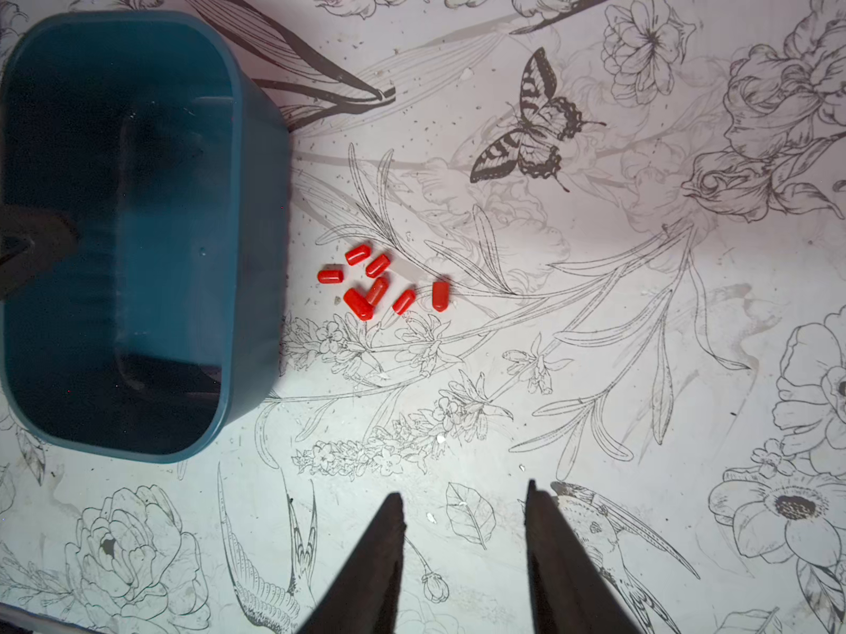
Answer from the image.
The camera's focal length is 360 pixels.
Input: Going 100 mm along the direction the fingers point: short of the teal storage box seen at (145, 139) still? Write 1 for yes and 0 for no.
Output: 1
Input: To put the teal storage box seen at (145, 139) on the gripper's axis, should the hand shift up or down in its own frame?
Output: Go up.
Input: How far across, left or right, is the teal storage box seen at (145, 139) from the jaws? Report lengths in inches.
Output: Looks like 9.9 in to the left.
